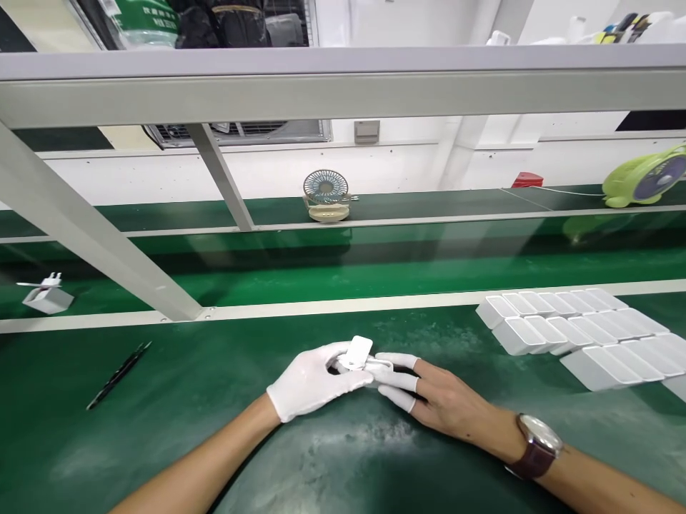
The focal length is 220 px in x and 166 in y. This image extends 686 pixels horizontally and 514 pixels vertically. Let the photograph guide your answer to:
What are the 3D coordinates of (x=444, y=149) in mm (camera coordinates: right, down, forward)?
(884, -1242, 1951)

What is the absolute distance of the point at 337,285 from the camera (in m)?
0.541

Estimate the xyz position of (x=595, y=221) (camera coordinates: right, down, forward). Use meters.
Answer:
(1.143, -0.214, 0.991)

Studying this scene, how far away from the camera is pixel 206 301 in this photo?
494 mm

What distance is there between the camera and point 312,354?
0.981 feet

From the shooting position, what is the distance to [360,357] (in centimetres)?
29.7

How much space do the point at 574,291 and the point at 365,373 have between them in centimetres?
45.9

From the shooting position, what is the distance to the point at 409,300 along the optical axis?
16.95 inches

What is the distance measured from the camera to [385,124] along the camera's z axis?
1788 mm

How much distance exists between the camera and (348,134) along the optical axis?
189.7cm

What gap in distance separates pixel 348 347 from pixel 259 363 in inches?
6.29

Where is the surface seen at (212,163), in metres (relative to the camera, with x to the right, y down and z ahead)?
(-0.346, -0.326, 0.603)

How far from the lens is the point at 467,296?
1.428ft

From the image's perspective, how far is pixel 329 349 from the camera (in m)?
0.310

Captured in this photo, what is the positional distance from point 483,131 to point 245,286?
6.693 feet
